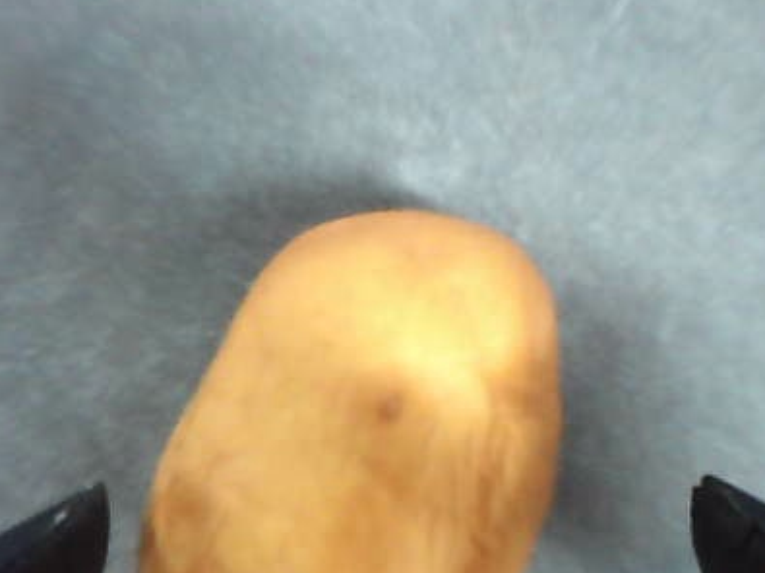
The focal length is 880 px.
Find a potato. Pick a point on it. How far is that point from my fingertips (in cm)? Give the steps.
Where the fingertips would meet: pixel (401, 509), depth ≈ 13.3 cm
Potato: pixel (351, 494), depth ≈ 12.0 cm
Ahead = object depth - fingertip depth = 12.0 - 13.3 = -1.3 cm
Right of the fingertips ≈ -0.7 cm
Down from the fingertips ≈ -0.5 cm
Total distance = √(ahead² + right² + down²) = √((-1.3)² + (-0.7)² + (-0.5)²) = 1.6 cm
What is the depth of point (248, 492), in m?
0.122
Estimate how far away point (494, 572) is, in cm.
12.6
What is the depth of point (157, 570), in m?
0.129
